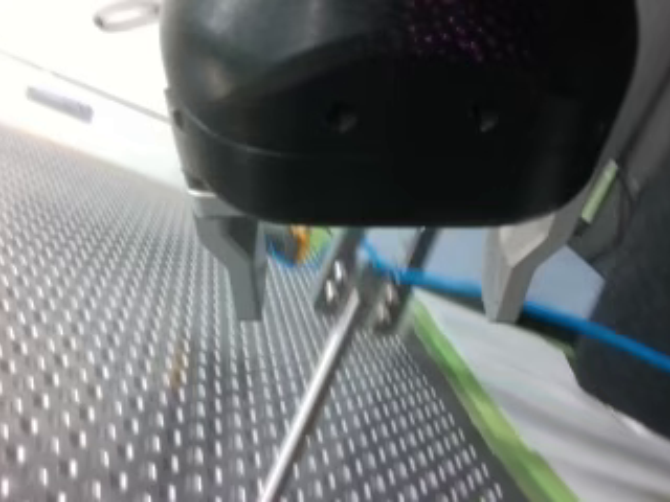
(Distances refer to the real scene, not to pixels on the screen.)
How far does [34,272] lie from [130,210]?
237 millimetres

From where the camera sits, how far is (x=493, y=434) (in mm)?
471

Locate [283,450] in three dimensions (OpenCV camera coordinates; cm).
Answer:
(-1.8, 7.2, 22.7)

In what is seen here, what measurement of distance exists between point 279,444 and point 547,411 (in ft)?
1.224

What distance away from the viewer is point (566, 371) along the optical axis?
33.54 inches

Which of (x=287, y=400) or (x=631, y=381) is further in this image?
(x=631, y=381)

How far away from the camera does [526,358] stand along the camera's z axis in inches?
31.06

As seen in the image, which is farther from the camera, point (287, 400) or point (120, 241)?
point (120, 241)

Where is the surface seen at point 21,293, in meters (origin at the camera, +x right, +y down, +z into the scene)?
(-0.181, 0.025, 0.367)

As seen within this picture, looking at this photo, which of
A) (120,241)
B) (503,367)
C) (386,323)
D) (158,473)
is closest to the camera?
(386,323)

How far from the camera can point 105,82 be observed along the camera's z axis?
1182 millimetres

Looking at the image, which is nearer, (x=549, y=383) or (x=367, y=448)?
(x=367, y=448)

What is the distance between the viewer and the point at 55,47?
3.784 feet

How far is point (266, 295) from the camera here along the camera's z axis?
1.827 feet

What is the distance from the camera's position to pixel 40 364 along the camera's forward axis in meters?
0.308

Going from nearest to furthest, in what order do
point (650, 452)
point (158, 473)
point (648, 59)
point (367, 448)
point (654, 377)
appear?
point (158, 473)
point (367, 448)
point (650, 452)
point (654, 377)
point (648, 59)

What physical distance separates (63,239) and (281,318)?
0.581 feet

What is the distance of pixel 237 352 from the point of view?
418 millimetres

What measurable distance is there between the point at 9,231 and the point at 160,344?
158mm

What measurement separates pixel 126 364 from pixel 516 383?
441 millimetres

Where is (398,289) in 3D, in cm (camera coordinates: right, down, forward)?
(2.2, 1.3, 21.8)

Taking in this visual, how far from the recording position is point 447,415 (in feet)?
1.544

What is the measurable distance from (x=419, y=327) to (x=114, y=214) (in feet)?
1.078
